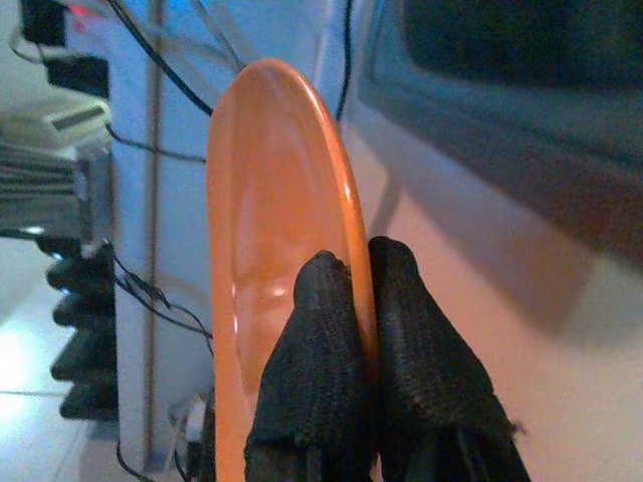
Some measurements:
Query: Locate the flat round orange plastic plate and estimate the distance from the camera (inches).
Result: 272,211, 7.4 inches
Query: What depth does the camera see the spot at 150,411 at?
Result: I'd estimate 24.1 inches.
